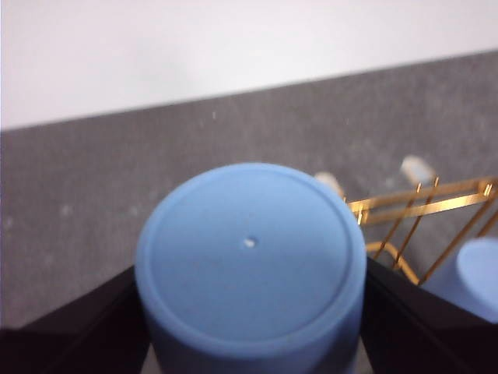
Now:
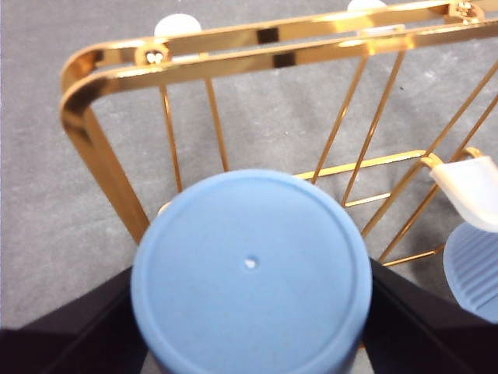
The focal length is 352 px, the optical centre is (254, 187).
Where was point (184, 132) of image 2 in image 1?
hidden
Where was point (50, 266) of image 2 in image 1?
hidden
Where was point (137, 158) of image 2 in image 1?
hidden
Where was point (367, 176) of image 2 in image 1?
hidden
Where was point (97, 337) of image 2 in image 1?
on the gripper
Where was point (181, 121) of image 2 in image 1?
hidden
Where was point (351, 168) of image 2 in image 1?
hidden
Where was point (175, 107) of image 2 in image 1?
hidden
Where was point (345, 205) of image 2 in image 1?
hidden
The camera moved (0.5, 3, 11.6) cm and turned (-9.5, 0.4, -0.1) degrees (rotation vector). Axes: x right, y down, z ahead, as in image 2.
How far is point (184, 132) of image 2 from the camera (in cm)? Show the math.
Same point in image 1: hidden, so can't triangulate
Estimated depth ≈ 32.0 cm
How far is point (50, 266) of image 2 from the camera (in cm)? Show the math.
Same point in image 1: hidden, so can't triangulate
Estimated depth ≈ 24.5 cm
